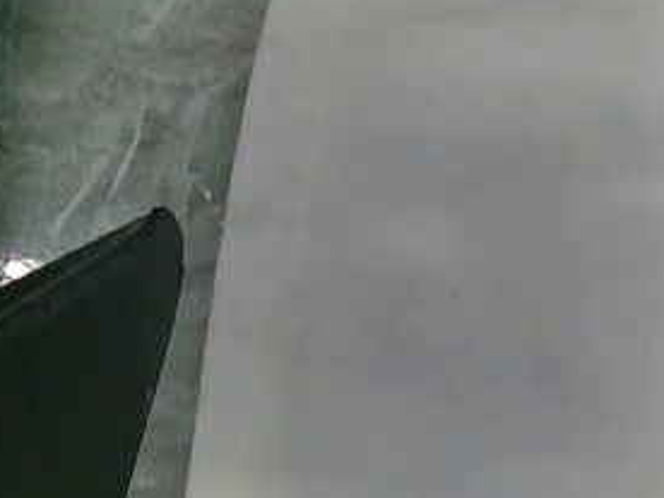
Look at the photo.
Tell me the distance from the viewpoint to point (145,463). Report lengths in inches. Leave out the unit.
10.7
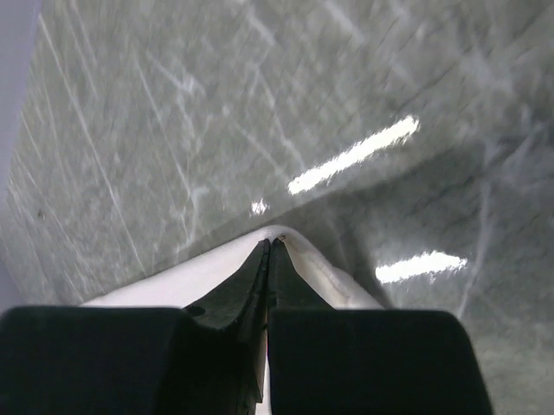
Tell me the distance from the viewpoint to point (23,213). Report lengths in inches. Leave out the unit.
20.8
